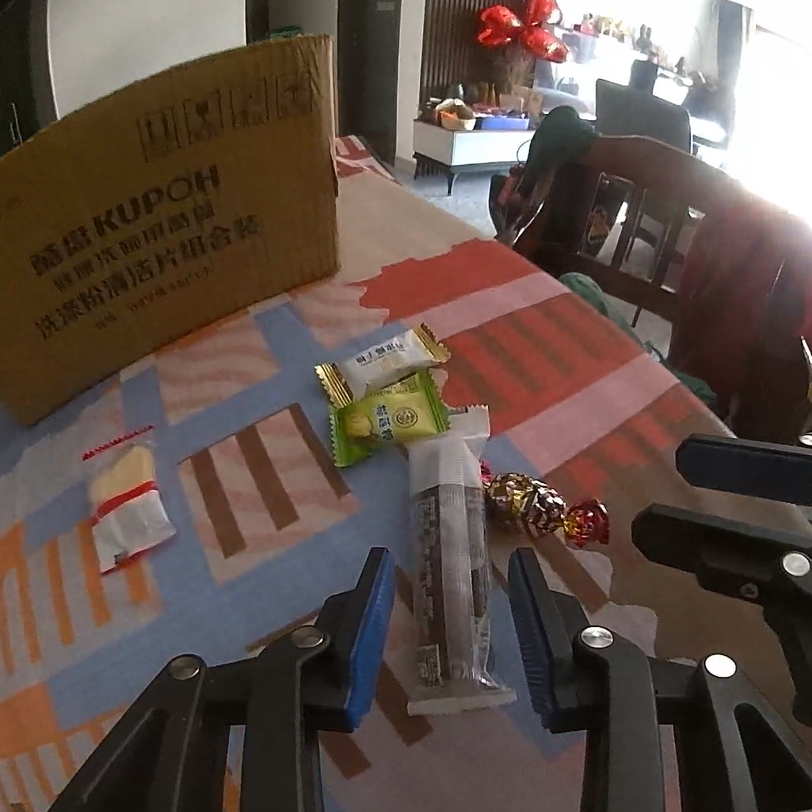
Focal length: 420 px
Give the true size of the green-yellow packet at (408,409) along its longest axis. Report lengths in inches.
Around 1.8 inches
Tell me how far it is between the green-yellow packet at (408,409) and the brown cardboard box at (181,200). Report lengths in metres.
Around 0.149 metres
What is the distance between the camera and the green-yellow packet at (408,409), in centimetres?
Around 15.6 centimetres
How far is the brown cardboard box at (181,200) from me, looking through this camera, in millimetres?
Around 137 millimetres
